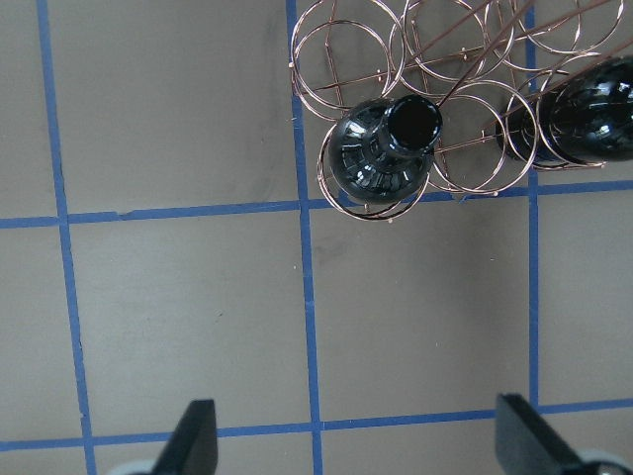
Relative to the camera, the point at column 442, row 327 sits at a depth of 484 millimeters.
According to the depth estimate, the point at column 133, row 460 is 492 millimeters from the camera.
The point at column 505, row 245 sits 476 millimeters from the camera.
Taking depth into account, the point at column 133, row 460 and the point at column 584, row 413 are 493 millimeters apart.
